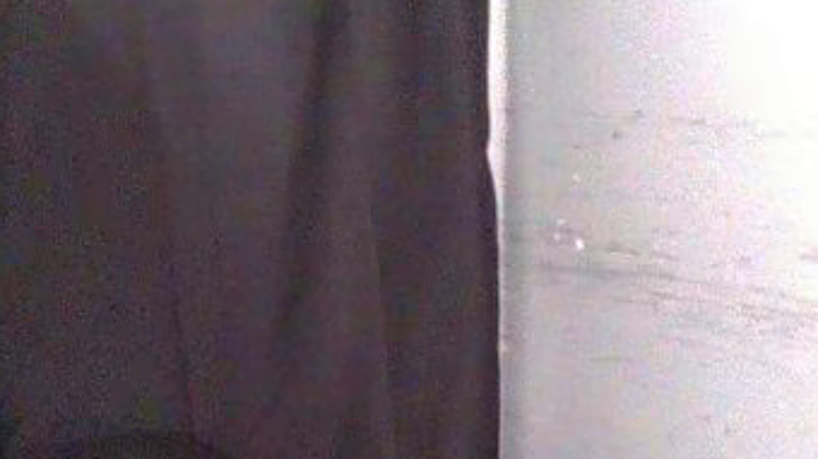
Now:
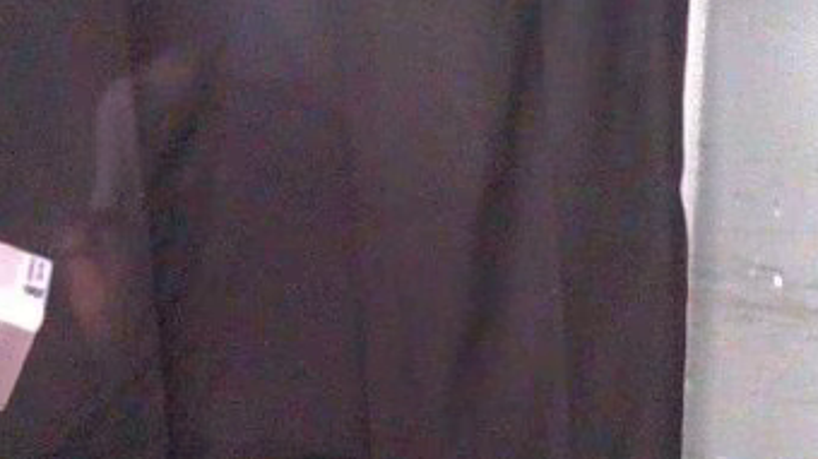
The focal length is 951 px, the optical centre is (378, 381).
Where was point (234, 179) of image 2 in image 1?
[31, 148]
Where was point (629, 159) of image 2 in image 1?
[436, 126]
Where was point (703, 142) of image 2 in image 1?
[508, 109]
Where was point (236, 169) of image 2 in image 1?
[33, 138]
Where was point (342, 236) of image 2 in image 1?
[151, 206]
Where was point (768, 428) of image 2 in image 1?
[577, 387]
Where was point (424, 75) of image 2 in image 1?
[227, 41]
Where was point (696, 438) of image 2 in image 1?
[513, 399]
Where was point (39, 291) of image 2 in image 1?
out of view
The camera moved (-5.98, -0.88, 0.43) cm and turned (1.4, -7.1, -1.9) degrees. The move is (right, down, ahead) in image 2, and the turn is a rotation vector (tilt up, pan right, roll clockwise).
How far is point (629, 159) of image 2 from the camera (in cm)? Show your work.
In image 1: (436, 126)
Lens distortion: small
Without the rotation = (436, 126) rotated by (-1.4, 7.1, 1.9) degrees = (563, 151)
Disparity in x = 563 - 629 = -66 px
Pixels from centre = 563 - 378 = 185 px
Depth = (focal length · move right - pixels from centre · move ahead) / disparity = (951 · (-5.98) - 185 · 0.43) / (-66) = (-5686.98 - 79.55) / (-66) = -5766.53 / (-66) = 87.4 cm
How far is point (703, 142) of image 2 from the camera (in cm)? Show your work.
In image 1: (508, 109)
Lens distortion: small
Without the rotation = (508, 109) rotated by (-1.4, 7.1, 1.9) degrees = (638, 134)
Disparity in x = 638 - 703 = -65 px
Pixels from centre = 638 - 378 = 260 px
Depth = (focal length · move right - pixels from centre · move ahead) / disparity = (951 · (-5.98) - 260 · 0.43) / (-65) = (-5686.98 - 111.8) / (-65) = -5798.78 / (-65) = 89.2 cm
